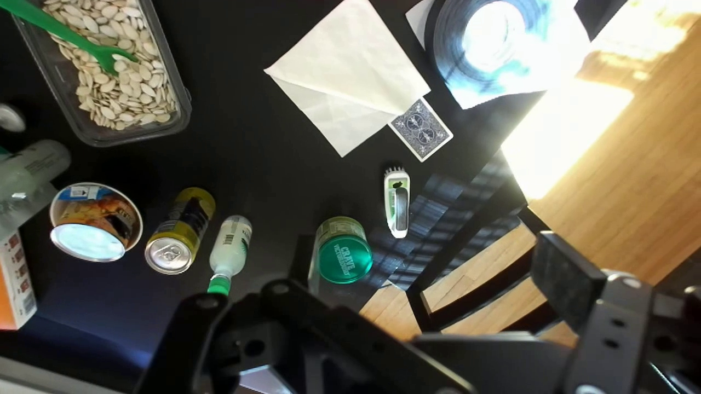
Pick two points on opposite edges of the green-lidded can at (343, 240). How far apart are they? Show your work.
Physical size ≈ 10.6 cm
Endpoints: (342, 216), (345, 283)
Size in pixels = sqrt((345 - 342)^2 + (283 - 216)^2) = 67 px
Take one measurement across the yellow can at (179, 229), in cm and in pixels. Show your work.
Physical size ≈ 5.1 cm
Endpoints: (165, 220), (200, 243)
Size in pixels = sqrt((200 - 165)^2 + (243 - 220)^2) = 42 px
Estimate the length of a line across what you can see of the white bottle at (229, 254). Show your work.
Physical size ≈ 4.8 cm
Endpoints: (211, 250), (245, 259)
Size in pixels = sqrt((245 - 211)^2 + (259 - 250)^2) = 35 px
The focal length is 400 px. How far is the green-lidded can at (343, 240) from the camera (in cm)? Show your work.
Depth = focal length * physical size / size in pixels = 400 * 10.6 / 67 = 63.3 cm
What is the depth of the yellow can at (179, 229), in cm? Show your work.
Depth = focal length * physical size / size in pixels = 400 * 5.1 / 42 = 48.6 cm
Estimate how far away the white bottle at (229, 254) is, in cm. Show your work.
Depth = focal length * physical size / size in pixels = 400 * 4.8 / 35 = 54.9 cm
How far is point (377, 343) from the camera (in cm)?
8.6
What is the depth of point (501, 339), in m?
0.096
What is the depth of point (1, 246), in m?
0.570
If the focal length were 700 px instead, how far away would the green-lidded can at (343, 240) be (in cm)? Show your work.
Depth = focal length * physical size / size in pixels = 700 * 10.6 / 67 = 110.7 cm
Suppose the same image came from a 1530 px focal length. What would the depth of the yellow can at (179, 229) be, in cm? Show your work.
Depth = focal length * physical size / size in pixels = 1530 * 5.1 / 42 = 185.8 cm
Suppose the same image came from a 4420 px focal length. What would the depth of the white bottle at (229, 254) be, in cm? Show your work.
Depth = focal length * physical size / size in pixels = 4420 * 4.8 / 35 = 606.2 cm
